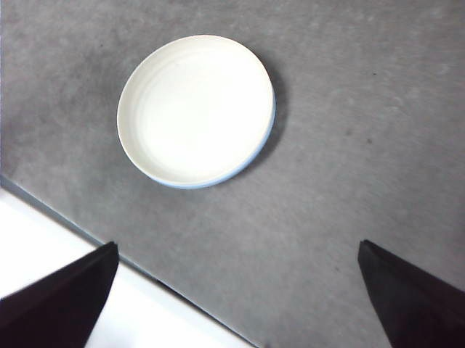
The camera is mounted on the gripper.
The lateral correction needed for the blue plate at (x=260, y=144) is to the right.
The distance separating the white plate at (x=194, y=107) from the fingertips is 13.2 inches.
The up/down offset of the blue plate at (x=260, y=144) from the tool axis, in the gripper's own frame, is 1.3 inches down.
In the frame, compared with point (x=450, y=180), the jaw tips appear lower.
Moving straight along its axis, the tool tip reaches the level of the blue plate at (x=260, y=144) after 10.2 inches.
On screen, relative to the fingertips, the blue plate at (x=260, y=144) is higher.
